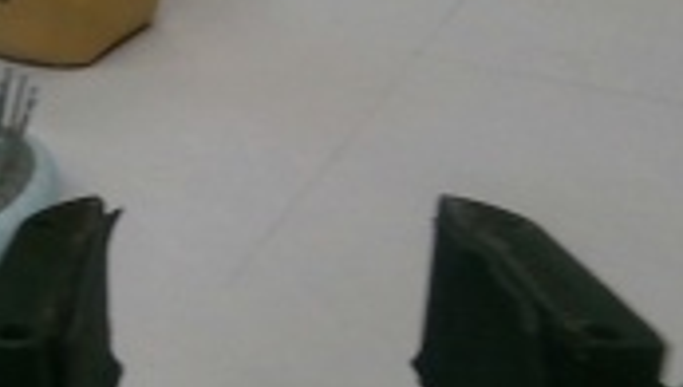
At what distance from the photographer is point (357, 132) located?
0.265 m

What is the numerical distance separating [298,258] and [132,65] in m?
0.120

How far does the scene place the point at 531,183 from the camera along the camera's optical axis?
0.808 ft

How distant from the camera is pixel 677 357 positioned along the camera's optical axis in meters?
0.194

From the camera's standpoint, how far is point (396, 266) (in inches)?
8.43

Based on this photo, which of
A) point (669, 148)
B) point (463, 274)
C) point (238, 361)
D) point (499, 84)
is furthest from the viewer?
point (499, 84)

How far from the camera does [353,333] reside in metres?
0.194

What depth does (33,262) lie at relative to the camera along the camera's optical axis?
0.278 feet

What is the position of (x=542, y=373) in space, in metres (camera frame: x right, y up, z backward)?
(0.017, -0.016, -0.079)

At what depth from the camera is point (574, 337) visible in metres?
0.077

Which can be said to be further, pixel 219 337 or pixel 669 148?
pixel 669 148

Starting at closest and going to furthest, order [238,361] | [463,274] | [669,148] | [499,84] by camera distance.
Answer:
[463,274] → [238,361] → [669,148] → [499,84]

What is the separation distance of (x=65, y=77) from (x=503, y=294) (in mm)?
235

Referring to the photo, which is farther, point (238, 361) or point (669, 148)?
point (669, 148)

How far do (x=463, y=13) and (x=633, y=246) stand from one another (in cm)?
13.9

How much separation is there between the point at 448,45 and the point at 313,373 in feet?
0.541

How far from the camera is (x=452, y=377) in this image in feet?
0.326

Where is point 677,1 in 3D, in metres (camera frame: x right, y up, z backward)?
(0.122, 0.071, -0.348)

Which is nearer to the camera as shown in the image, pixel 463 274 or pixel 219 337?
pixel 463 274

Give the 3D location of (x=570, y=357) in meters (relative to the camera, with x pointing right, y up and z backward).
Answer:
(0.019, -0.014, -0.077)

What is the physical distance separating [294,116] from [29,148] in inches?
3.49

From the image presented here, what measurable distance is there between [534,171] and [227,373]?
0.113 meters

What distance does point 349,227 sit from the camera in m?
0.226
